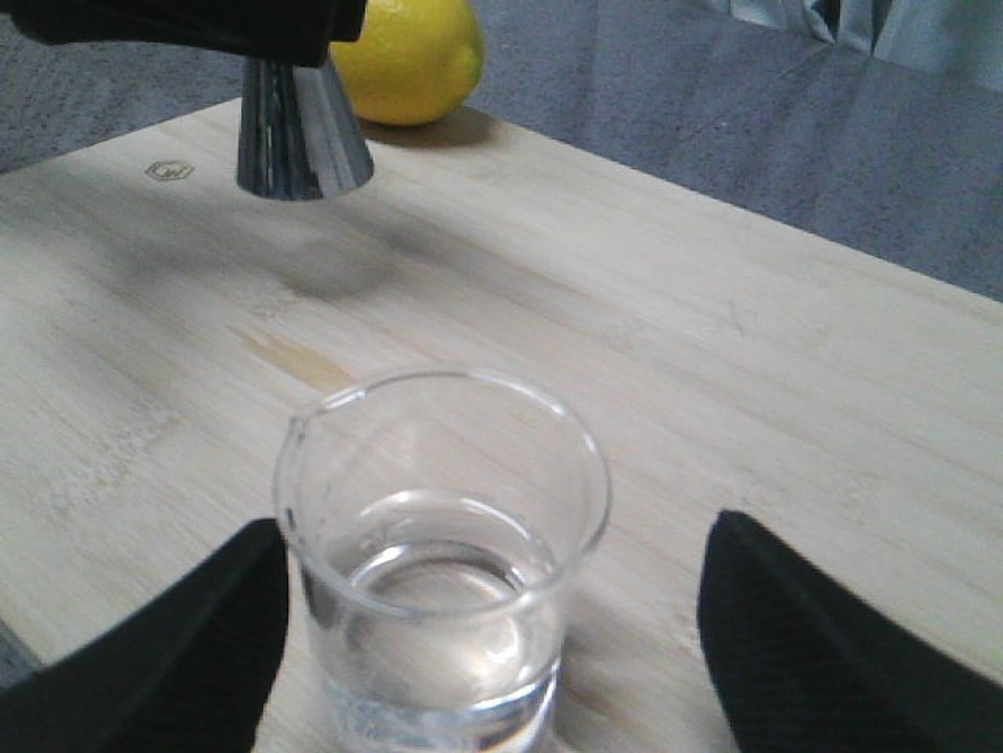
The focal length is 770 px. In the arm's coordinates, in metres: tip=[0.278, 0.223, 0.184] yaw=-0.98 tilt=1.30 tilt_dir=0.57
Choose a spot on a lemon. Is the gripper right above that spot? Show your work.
Lemon: at (409, 71)
Spot straight below the gripper: (509, 597)
Gap right in the picture ~ -0.036 m
Gap up in the picture ~ 0.243 m
Picture right, in the arm's axes = (cos(yaw), sin(yaw)) = (cos(-0.98), sin(-0.98)) = (0.557, -0.830)
Picture up, in the arm's axes = (-sin(yaw), cos(yaw)) = (0.830, 0.557)
Move = gap right * picture right + gap up * picture up = -0.036 * (0.557, -0.830) + 0.243 * (0.830, 0.557) = (0.182, 0.165) m
Goal = tip + move = (0.278, 0.223) + (0.182, 0.165) = (0.460, 0.388) m
Length of the move = sqrt(0.182**2 + 0.165**2) = 0.246 m
Lined up (within 0.02 m)? 0.246 >= 0.02, so no
